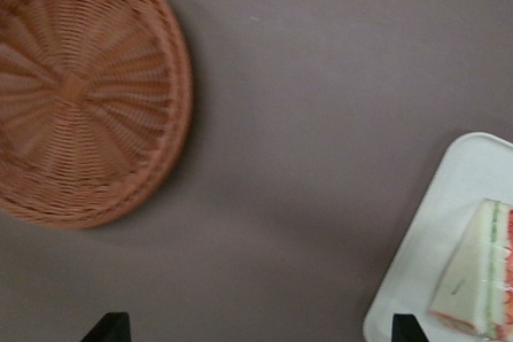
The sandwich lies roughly 0.305 m from the fingertips.
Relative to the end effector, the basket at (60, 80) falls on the left.
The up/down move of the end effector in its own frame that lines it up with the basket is 0.103 m up.
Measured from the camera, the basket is 0.493 m away.
